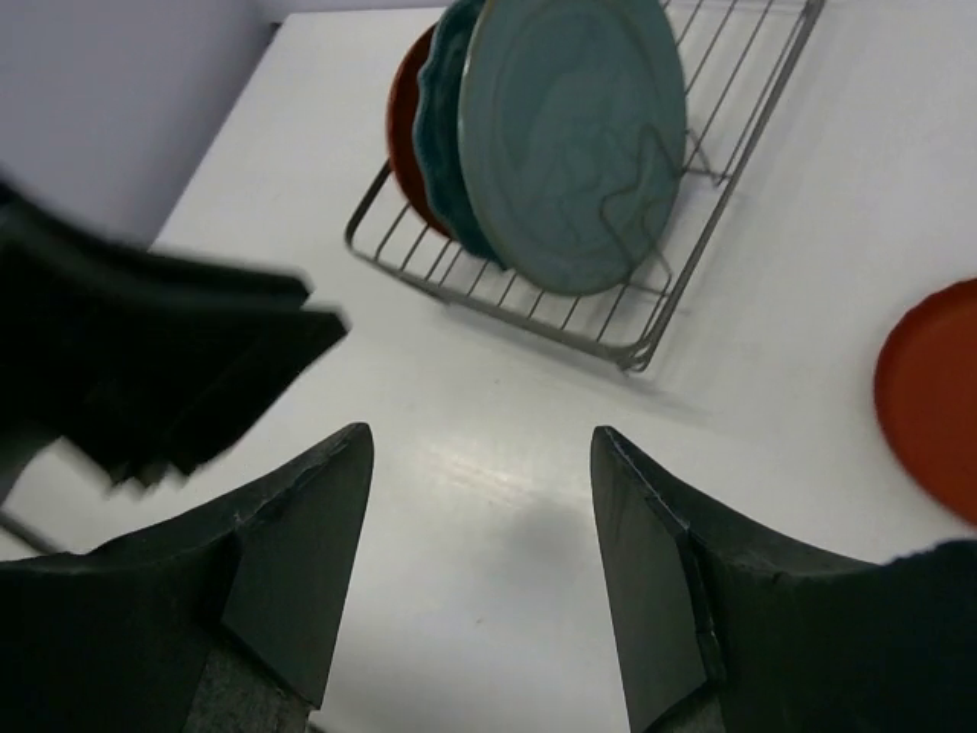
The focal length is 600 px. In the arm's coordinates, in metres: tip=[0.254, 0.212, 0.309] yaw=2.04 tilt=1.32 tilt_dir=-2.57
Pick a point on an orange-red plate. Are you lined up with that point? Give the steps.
Orange-red plate: at (927, 362)
Where the gripper would land if lowered straight down: (655, 563)
Offset right in the image: about 0.185 m
Offset up in the image: about 0.116 m
Image right, in the arm's axes = (cos(yaw), sin(yaw)) = (cos(2.04), sin(2.04)) = (-0.452, 0.892)
Image up, in the arm's axes = (-sin(yaw), cos(yaw)) = (-0.892, -0.452)
Move = offset right * image right + offset up * image up = 0.185 * (-0.452, 0.892) + 0.116 * (-0.892, -0.452) = (-0.187, 0.113) m
Target = tip + move = (0.254, 0.212) + (-0.187, 0.113) = (0.067, 0.325) m
Length of the move = sqrt((-0.187)^2 + 0.113^2) = 0.218 m
Lined up (within 0.02 m)? 0.218 >= 0.02, so no
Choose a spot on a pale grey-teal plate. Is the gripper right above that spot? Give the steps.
Pale grey-teal plate: at (571, 110)
Where the gripper would land if lowered straight down: (655, 563)
Offset right in the image: about -0.006 m
Offset up in the image: about 0.267 m
Image right, in the arm's axes = (cos(yaw), sin(yaw)) = (cos(2.04), sin(2.04)) = (-0.452, 0.892)
Image up, in the arm's axes = (-sin(yaw), cos(yaw)) = (-0.892, -0.452)
Move = offset right * image right + offset up * image up = -0.006 * (-0.452, 0.892) + 0.267 * (-0.892, -0.452) = (-0.235, -0.126) m
Target = tip + move = (0.254, 0.212) + (-0.235, -0.126) = (0.019, 0.086) m
Length of the move = sqrt((-0.235)^2 + (-0.126)^2) = 0.267 m
Lined up (within 0.02 m)? 0.267 >= 0.02, so no
